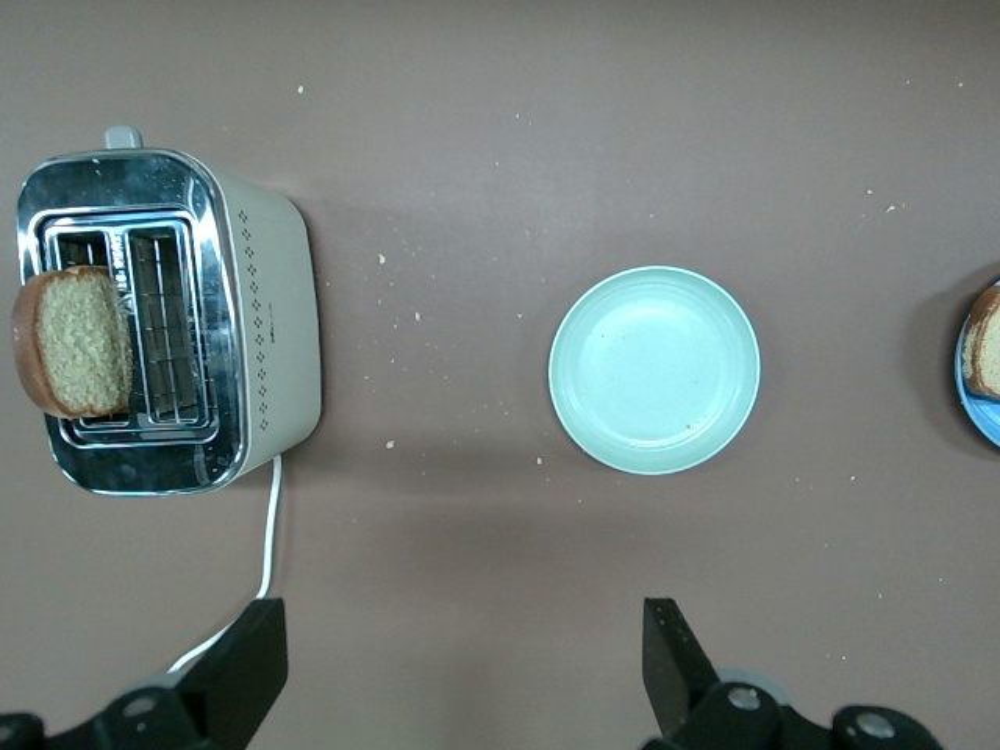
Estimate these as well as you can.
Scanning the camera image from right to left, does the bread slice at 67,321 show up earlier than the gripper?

No.

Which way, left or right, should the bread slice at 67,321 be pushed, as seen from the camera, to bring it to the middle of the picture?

Right.

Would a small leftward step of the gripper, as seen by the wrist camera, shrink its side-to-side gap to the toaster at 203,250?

Yes.

